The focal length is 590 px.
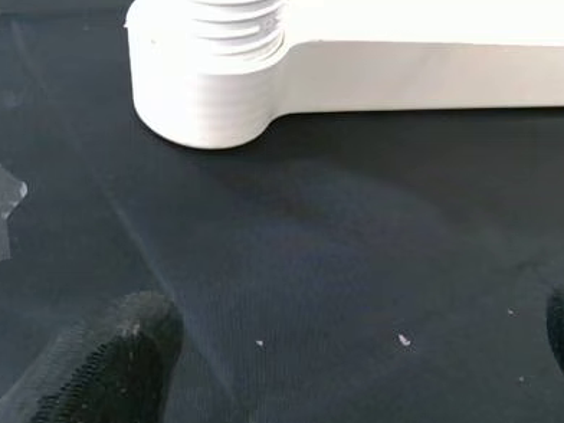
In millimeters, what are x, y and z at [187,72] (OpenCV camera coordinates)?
(-29, -44, 192)

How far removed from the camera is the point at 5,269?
0.549 ft

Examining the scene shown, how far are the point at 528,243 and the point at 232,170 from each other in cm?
11.5

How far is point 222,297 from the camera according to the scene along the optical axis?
17.5 cm

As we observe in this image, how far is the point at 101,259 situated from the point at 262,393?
0.061 meters

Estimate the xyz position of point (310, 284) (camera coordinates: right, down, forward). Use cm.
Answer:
(0.9, 2.3, 18.5)

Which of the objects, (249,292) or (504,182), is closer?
(249,292)

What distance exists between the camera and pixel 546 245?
22.1 centimetres

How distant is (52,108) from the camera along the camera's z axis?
213mm

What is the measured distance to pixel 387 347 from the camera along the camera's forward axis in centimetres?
17.5

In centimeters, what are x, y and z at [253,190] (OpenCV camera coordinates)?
(-0.9, -0.7, 20.7)

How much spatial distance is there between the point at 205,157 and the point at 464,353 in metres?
0.110

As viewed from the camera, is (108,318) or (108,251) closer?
(108,318)

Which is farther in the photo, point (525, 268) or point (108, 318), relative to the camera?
point (525, 268)

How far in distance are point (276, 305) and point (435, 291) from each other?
55mm

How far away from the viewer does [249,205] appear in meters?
0.202

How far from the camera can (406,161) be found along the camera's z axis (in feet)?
0.770

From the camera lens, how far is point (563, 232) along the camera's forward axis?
0.228 meters

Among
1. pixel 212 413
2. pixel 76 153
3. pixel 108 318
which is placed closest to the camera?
pixel 108 318

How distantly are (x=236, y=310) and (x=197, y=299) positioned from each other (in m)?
0.012

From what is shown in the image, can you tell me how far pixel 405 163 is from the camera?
0.234 metres

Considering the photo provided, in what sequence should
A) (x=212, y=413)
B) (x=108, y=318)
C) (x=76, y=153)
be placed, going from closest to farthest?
1. (x=108, y=318)
2. (x=212, y=413)
3. (x=76, y=153)

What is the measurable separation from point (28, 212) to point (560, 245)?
0.619ft
